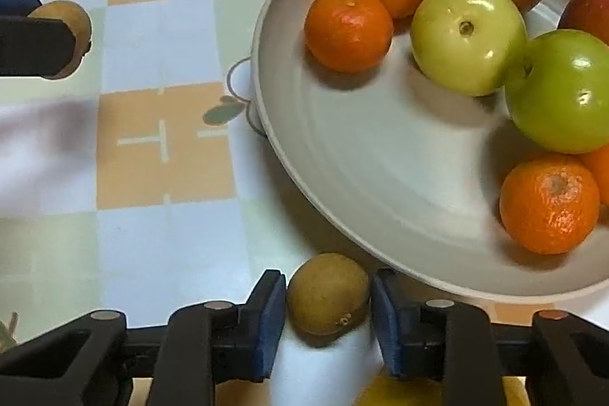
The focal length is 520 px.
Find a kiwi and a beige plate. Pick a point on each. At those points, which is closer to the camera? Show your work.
Kiwi: at (326, 296), depth ~ 13.8 cm
Beige plate: at (406, 162), depth ~ 20.2 cm
Compare the depths: 13.8 < 20.2
Closer: kiwi
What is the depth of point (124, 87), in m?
0.213
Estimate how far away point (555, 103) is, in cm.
16.4
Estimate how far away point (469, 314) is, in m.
0.094
